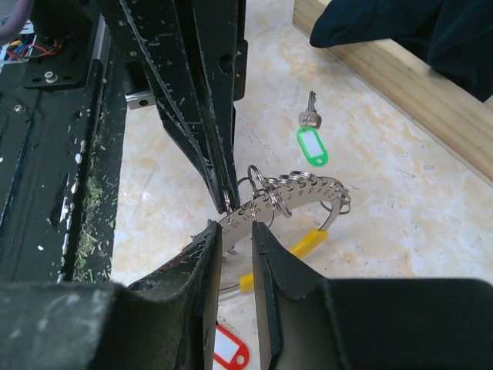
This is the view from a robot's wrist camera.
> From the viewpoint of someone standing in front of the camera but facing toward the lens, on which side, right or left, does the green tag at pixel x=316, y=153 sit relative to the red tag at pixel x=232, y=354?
left
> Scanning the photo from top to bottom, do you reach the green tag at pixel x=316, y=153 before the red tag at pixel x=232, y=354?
yes
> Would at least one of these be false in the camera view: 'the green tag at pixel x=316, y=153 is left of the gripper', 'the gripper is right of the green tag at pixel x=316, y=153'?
yes
